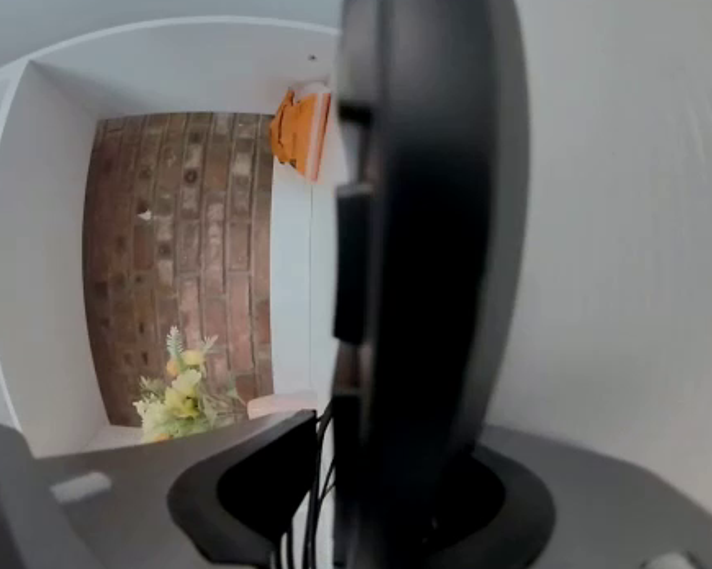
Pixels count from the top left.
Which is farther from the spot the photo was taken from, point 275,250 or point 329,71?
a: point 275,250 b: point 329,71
a
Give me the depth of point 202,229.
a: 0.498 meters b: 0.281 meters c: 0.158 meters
a
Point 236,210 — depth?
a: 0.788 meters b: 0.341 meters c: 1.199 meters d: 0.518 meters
d
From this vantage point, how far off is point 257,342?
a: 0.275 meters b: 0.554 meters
b
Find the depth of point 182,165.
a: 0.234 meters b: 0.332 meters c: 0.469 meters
c
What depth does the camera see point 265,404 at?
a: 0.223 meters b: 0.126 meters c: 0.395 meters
c
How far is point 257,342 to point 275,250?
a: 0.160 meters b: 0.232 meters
b
